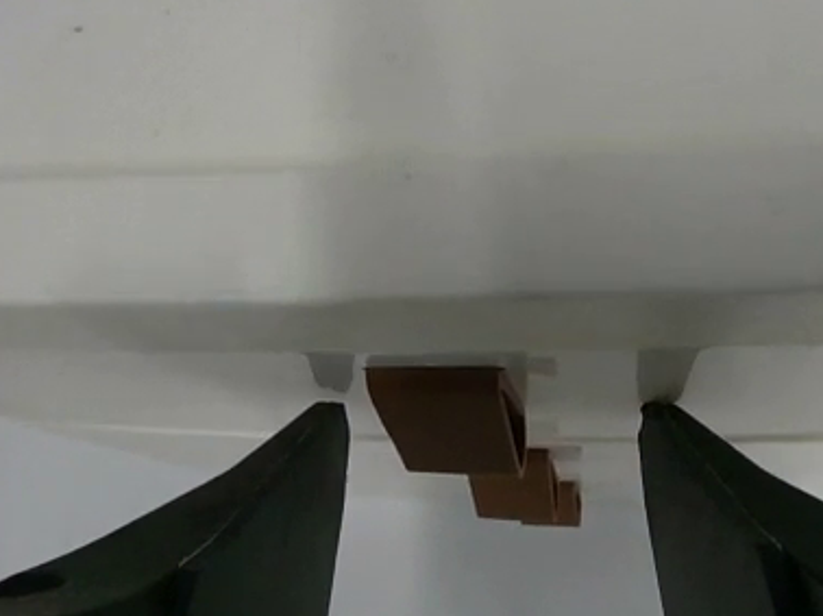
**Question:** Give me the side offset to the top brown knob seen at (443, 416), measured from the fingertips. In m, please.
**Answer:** left by 0.007 m

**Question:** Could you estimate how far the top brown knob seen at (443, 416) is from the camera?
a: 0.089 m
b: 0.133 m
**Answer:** b: 0.133 m

